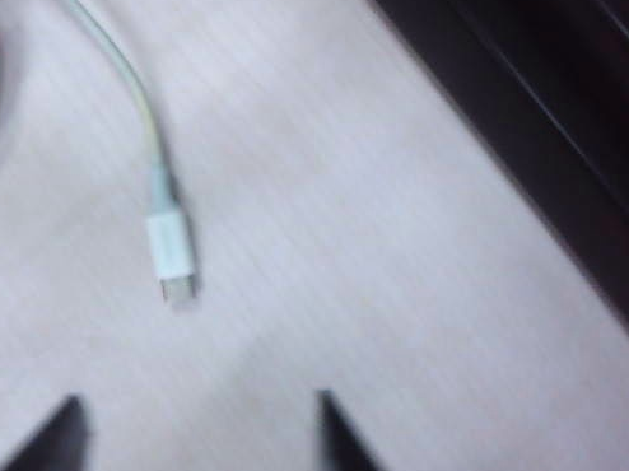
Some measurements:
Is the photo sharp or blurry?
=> Blurry
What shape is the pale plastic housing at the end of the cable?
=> A small rectangle
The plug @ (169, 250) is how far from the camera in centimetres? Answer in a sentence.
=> The camera is 15.0 cm from the plug @ (169, 250).
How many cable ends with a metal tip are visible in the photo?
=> There is one cable end with a metal tip.
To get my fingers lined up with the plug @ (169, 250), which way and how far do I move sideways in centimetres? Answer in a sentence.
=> I'd say 1.6 cm left.
